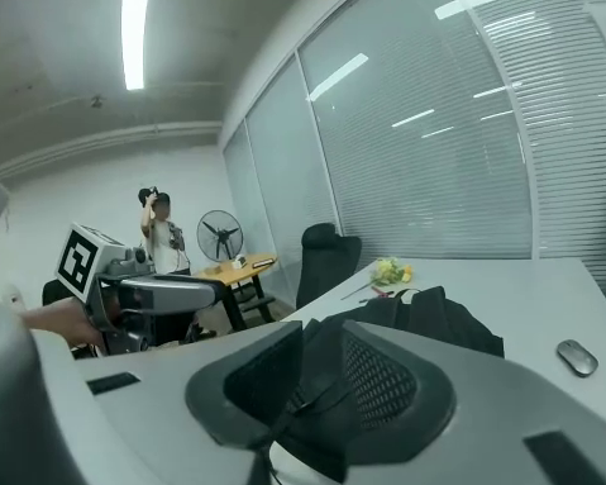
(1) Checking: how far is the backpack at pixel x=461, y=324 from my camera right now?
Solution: approx. 0.305 m
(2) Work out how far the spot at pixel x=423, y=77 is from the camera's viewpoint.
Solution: approx. 0.603 m
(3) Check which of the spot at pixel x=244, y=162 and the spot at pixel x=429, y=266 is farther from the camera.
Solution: the spot at pixel x=244, y=162
